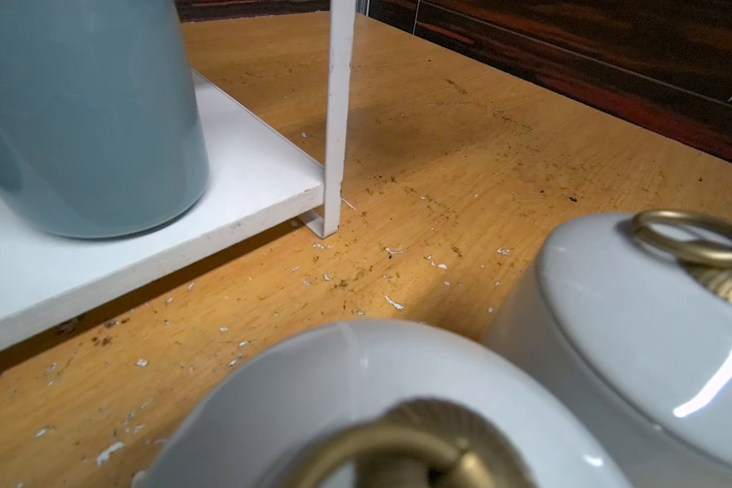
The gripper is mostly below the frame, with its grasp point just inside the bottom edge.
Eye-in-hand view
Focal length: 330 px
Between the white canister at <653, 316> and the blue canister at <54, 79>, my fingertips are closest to the white canister.
